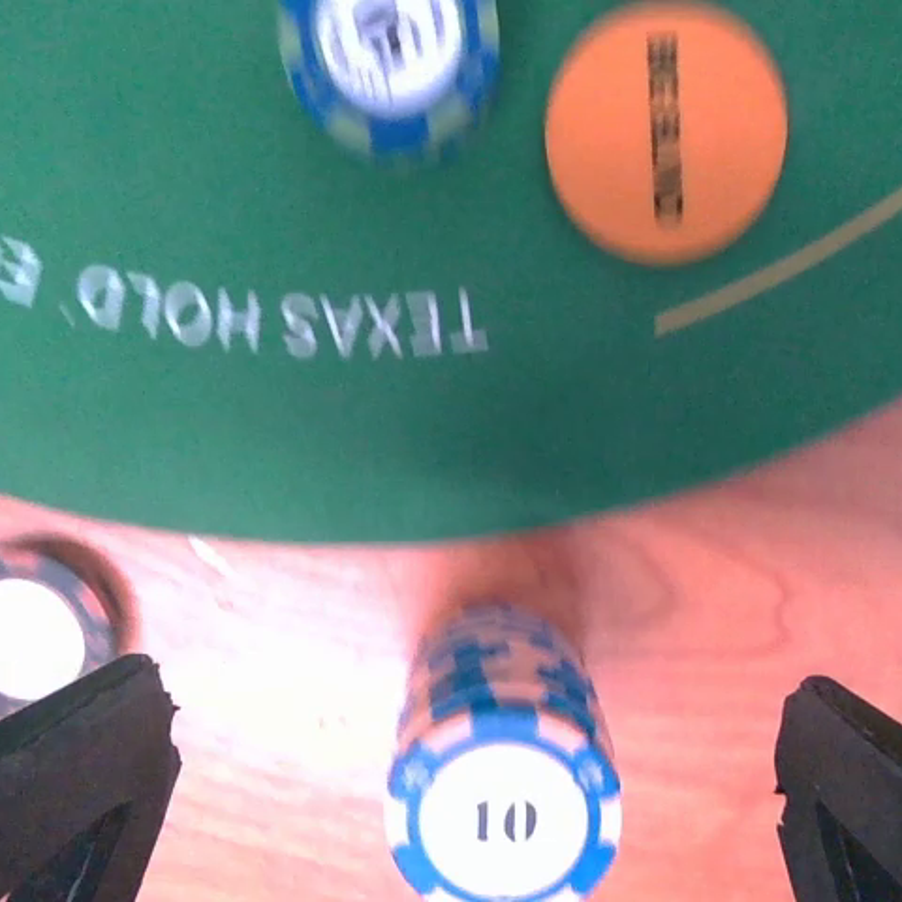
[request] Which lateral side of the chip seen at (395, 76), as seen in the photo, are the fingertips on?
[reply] right
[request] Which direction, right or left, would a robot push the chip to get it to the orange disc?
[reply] right
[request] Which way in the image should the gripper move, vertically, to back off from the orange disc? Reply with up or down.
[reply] down
